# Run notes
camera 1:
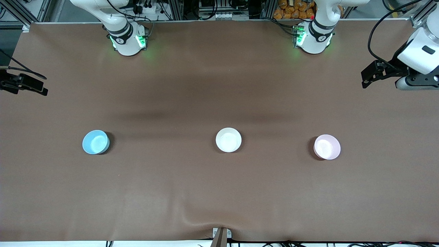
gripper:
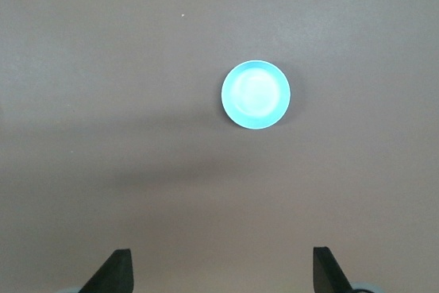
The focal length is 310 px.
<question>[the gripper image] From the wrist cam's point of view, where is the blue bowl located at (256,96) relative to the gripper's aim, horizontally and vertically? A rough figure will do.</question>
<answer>right by 2 in, up by 4 in</answer>
